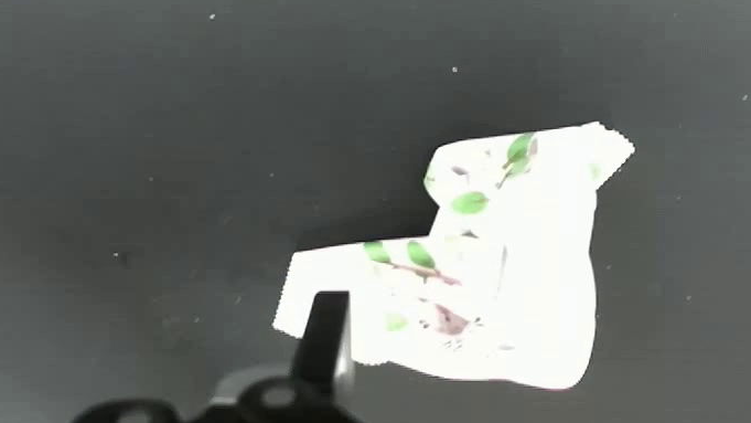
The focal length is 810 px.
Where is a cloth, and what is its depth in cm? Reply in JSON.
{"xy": [522, 293], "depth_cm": 34.8}
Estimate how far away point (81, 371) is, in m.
0.494
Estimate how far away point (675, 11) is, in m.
0.390
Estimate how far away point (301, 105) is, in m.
0.416
